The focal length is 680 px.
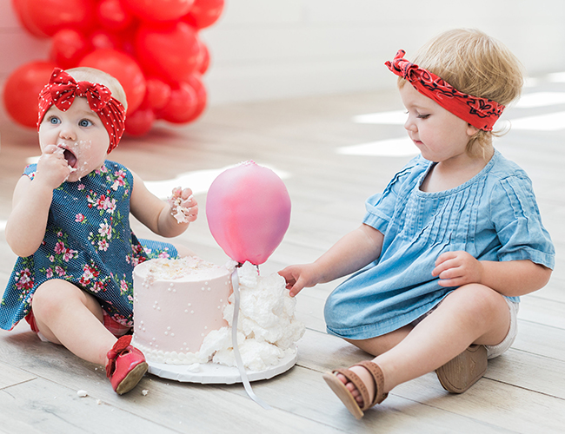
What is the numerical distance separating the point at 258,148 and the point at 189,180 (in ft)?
2.31

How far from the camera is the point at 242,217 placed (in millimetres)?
1073

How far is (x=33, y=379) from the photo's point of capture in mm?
1073

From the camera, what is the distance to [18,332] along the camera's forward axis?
127 centimetres

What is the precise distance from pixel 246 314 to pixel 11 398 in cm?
37

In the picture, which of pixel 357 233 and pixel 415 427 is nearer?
pixel 415 427

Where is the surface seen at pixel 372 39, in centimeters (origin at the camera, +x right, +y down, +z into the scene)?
(73, -145, 554)

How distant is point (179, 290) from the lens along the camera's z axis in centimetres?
106

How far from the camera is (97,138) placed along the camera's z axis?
1.18 metres

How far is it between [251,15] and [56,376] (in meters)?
3.91

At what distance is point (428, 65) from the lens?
1089 mm

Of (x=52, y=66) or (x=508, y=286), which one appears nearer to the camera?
(x=508, y=286)

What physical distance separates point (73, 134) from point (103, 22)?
6.41 feet

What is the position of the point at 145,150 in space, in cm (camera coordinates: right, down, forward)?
(-61, -30, 305)

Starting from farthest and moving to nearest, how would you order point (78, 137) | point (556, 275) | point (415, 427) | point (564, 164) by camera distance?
point (564, 164), point (556, 275), point (78, 137), point (415, 427)

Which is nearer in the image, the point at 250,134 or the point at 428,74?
the point at 428,74

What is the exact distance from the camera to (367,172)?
2.73 meters

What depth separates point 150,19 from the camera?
2.92 meters

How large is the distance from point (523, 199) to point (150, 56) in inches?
87.4

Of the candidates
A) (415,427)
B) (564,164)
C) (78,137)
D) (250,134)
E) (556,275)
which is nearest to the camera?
(415,427)

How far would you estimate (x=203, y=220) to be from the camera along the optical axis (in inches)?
78.6

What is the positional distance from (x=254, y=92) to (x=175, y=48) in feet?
6.02

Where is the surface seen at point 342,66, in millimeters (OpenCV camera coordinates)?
(478, -1193, 5379)
